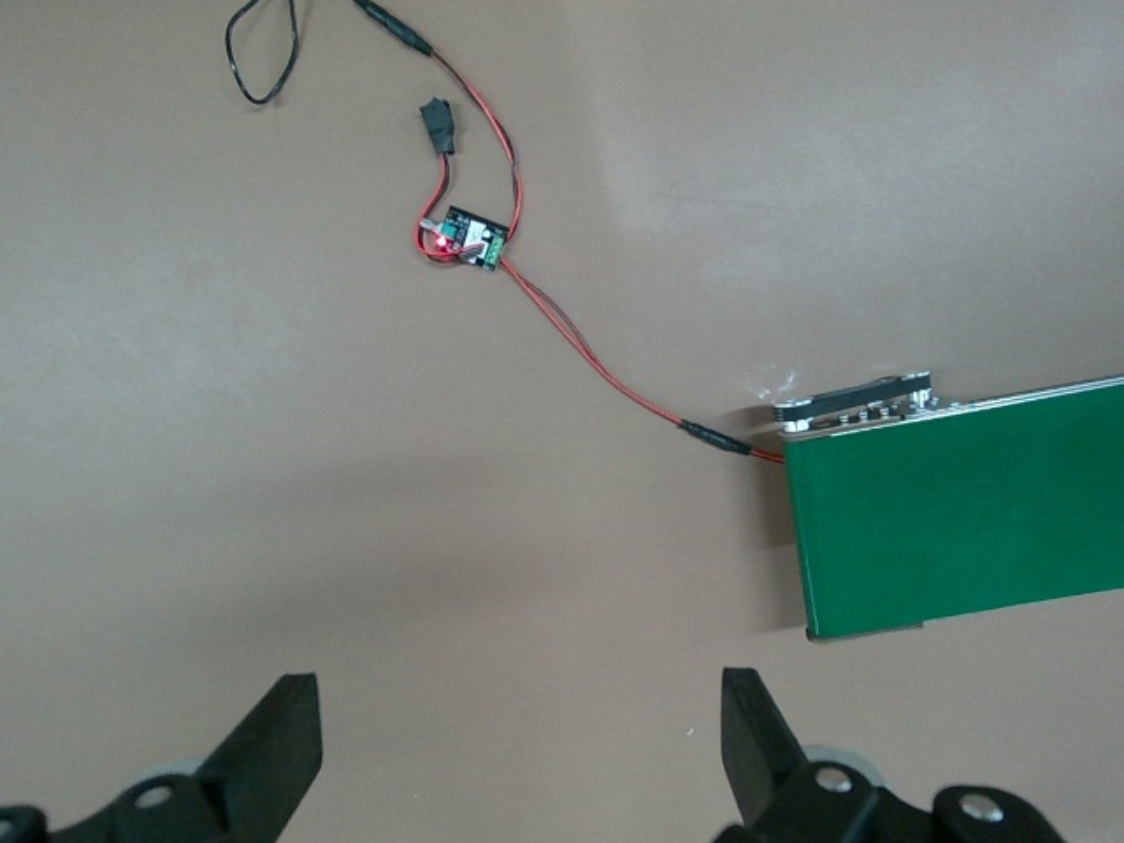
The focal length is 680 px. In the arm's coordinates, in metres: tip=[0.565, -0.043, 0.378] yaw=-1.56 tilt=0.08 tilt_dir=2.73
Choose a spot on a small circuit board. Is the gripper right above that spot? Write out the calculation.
Small circuit board: pixel (475, 236)
Going straight down, the gripper lands at: (570, 429)
Gap right in the picture: about -0.068 m
Gap up in the picture: about 0.151 m
Picture right, in the arm's axes = (cos(yaw), sin(yaw)) = (cos(-1.56), sin(-1.56)) = (0.011, -1.000)
Picture up, in the arm's axes = (-sin(yaw), cos(yaw)) = (1.000, 0.011)
Move = gap right * picture right + gap up * picture up = -0.068 * (0.011, -1.000) + 0.151 * (1.000, 0.011) = (0.150, 0.070) m
Target = tip + move = (0.565, -0.043) + (0.150, 0.070) = (0.715, 0.027) m
Distance to move = sqrt(0.150^2 + 0.070^2) = 0.166 m
Lined up (within 0.02 m)? 0.166 >= 0.02, so no
